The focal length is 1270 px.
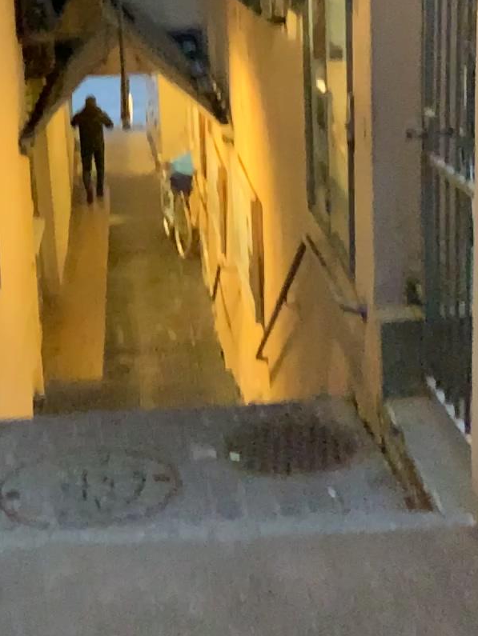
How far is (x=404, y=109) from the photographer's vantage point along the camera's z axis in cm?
442

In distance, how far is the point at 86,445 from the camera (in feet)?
16.0

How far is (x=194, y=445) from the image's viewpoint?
15.8ft

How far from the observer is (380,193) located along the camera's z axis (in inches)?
183

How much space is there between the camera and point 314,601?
2.71m

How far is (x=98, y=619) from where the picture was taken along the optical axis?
104 inches
